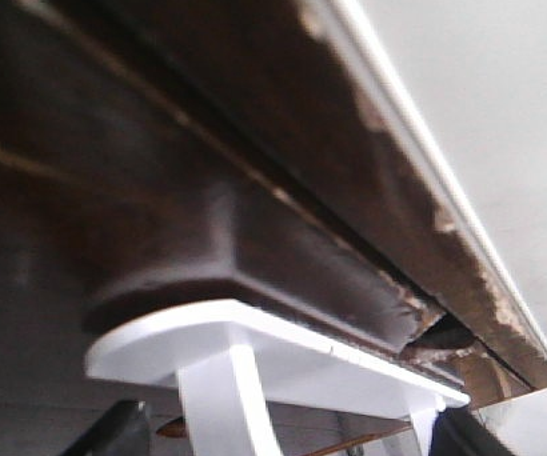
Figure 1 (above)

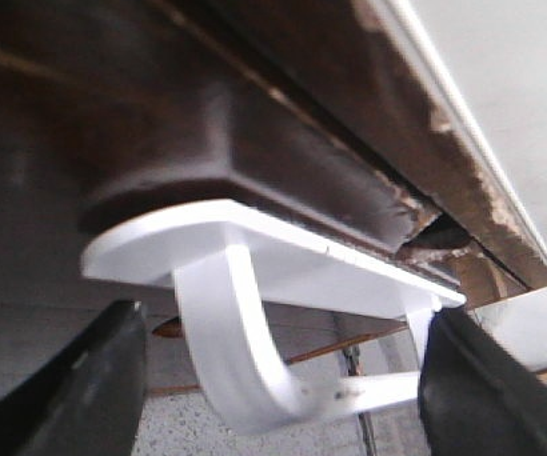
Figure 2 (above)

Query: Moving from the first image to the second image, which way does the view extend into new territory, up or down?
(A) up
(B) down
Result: (B) down
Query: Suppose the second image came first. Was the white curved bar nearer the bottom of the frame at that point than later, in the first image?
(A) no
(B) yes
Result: (A) no
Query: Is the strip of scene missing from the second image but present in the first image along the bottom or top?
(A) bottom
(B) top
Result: (B) top
